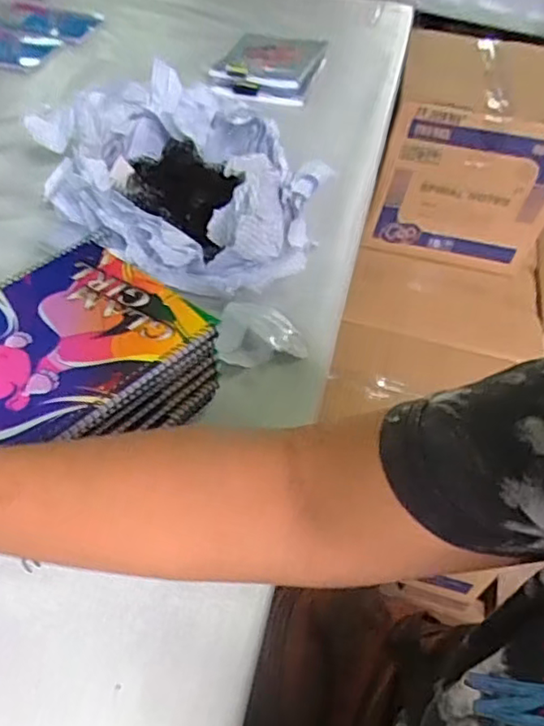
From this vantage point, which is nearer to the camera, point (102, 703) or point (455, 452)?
point (455, 452)

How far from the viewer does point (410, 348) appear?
1.225 meters

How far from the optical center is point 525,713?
242 millimetres

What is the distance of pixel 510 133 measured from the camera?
1224 millimetres

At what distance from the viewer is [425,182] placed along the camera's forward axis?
1273mm

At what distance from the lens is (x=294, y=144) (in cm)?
114.9

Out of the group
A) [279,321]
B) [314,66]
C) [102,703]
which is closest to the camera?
[102,703]

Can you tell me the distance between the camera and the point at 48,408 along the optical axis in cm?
37.4

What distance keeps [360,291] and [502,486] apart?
1136mm

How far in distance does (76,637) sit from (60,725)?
0.182 feet

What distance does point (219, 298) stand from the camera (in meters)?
0.625

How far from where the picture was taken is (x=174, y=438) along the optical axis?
0.280 meters

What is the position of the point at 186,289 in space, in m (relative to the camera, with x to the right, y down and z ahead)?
(-0.093, -0.069, 0.625)

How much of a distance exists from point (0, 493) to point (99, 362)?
0.158 meters

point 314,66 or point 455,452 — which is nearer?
point 455,452

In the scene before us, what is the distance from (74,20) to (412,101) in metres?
0.691

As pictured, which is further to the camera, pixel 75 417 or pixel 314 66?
pixel 314 66

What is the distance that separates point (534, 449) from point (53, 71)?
3.700 feet

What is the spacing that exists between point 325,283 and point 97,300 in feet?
0.968

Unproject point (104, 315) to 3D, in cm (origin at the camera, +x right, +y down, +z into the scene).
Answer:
(-13.0, -3.3, 45.1)

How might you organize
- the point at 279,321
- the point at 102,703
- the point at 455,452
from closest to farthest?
1. the point at 455,452
2. the point at 102,703
3. the point at 279,321

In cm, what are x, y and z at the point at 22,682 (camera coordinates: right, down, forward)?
(-15.3, 19.6, 32.4)

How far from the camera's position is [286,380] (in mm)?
573
